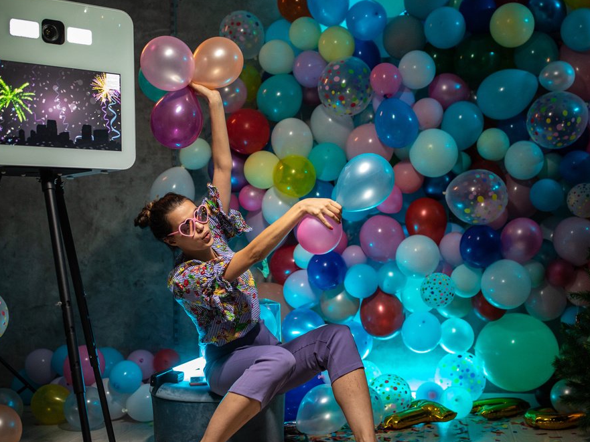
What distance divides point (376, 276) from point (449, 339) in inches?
18.3

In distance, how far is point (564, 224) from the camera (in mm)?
3257

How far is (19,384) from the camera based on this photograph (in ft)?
13.4

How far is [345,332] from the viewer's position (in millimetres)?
2417

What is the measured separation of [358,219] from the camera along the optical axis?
3665mm

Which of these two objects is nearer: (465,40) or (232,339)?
(232,339)

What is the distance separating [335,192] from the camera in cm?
281

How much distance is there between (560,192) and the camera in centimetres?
330

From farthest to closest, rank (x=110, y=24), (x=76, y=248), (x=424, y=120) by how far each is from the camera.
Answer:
(x=76, y=248), (x=424, y=120), (x=110, y=24)

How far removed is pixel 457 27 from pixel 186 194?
152cm

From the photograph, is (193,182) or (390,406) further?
(193,182)

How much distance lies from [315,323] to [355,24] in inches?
57.9

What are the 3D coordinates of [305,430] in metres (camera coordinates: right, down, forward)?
(0.04, 0.85, 2.82)

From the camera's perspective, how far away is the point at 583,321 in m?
2.98

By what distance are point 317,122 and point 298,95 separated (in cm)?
18

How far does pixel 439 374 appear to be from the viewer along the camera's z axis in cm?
334

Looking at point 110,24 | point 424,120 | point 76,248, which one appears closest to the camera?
point 110,24

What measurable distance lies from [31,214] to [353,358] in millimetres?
2548

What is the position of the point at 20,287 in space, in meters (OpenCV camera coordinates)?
(-1.61, 0.39, 4.14)

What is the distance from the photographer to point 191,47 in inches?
157

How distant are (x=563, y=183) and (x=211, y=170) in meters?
1.82

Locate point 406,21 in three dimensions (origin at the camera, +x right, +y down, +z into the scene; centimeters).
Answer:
(54, -96, 341)

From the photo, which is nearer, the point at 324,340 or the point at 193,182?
the point at 324,340
